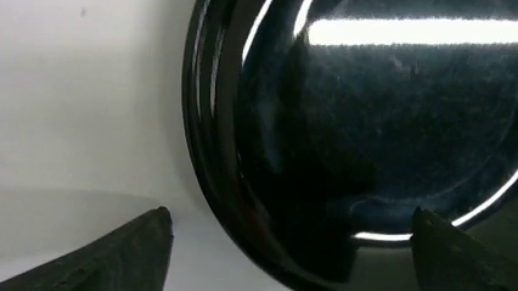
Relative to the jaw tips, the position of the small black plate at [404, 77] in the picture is higher.
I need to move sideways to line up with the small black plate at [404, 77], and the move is 4 cm right.
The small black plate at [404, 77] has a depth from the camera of 15 cm.
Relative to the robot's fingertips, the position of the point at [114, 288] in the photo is lower.
